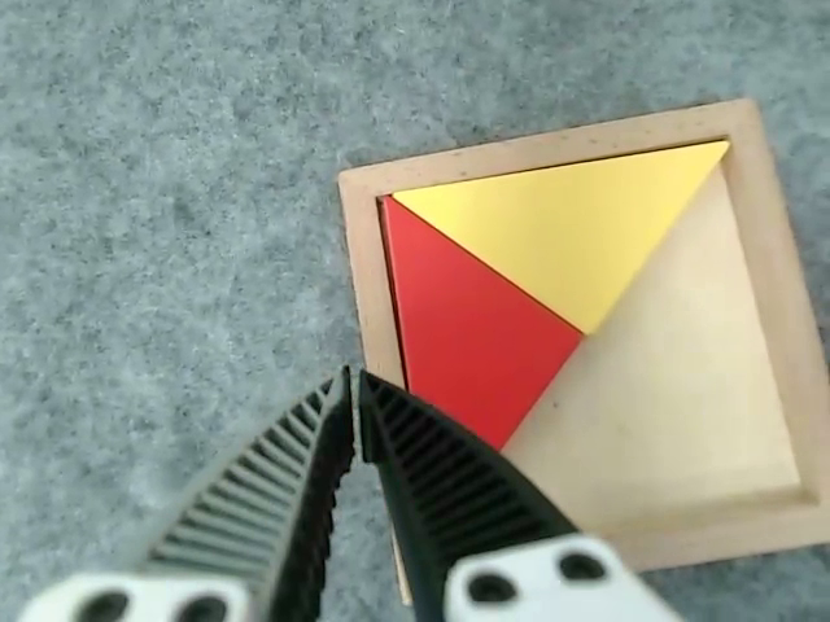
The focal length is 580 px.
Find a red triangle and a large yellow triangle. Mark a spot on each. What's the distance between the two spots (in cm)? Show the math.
Red triangle: at (485, 349), depth ≈ 16.0 cm
Large yellow triangle: at (568, 232), depth ≈ 16.3 cm
Gap in the image plane ≈ 4.0 cm
Depth gap = 16.3 − 16.0 = 0.3 cm
Distance = √(gap in the image plane² + depth gap²) = √(4.0² + 0.3²) = 4.0 cm
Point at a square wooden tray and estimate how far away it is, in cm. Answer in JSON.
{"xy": [713, 472], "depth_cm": 16.1}
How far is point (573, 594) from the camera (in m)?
0.07
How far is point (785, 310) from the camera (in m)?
0.16
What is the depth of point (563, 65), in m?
0.18
